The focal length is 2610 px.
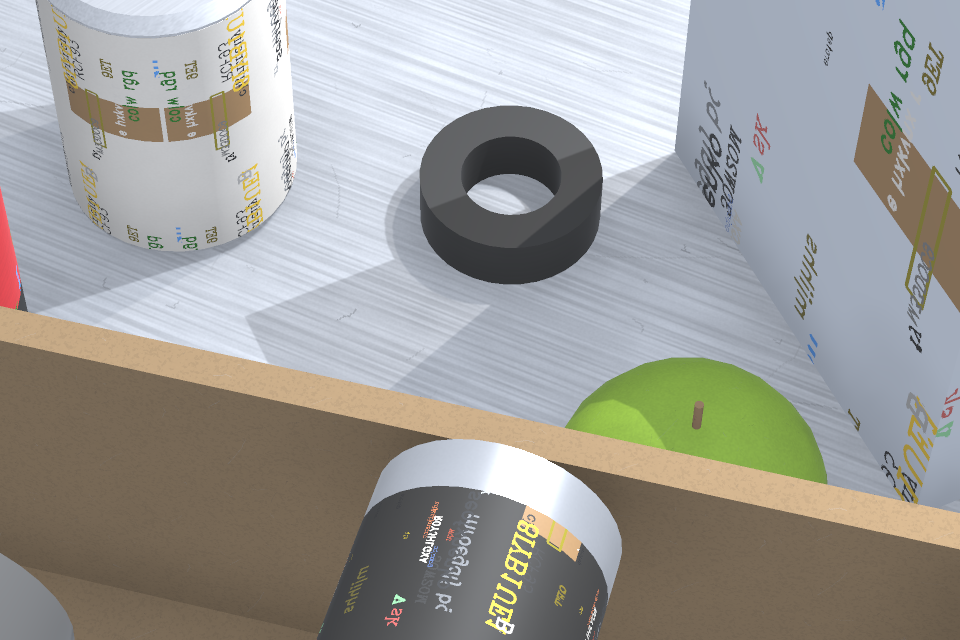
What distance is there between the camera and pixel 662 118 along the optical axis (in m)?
0.866

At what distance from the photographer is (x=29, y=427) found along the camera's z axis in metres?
0.695

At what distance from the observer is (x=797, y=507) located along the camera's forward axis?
0.636 metres

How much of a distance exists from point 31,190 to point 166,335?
0.246 ft

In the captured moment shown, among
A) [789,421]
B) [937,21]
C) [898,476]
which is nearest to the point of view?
[937,21]

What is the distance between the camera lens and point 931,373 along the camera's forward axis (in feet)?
2.385

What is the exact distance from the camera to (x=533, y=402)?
0.799 metres

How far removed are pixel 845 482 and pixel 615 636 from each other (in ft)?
0.369

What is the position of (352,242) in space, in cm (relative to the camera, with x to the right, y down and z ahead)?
(-4.1, -2.5, 83.4)

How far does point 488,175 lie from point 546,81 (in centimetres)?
4.6

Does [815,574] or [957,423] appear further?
[957,423]

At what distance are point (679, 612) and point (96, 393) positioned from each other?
6.41 inches

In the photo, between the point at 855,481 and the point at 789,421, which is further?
the point at 855,481

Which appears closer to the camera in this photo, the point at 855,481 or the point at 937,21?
the point at 937,21

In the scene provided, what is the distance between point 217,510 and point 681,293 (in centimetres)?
18.9

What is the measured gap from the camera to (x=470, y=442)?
2.056 ft

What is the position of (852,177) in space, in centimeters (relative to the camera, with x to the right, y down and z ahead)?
(10.5, -4.0, 73.1)

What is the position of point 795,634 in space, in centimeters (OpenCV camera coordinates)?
(8.2, 8.2, 68.1)

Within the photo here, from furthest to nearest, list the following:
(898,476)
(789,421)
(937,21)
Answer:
1. (898,476)
2. (789,421)
3. (937,21)

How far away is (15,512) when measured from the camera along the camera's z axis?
73.5cm

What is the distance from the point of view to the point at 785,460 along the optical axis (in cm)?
70.8

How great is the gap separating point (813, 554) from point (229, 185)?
0.810ft

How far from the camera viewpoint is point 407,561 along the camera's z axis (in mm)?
604
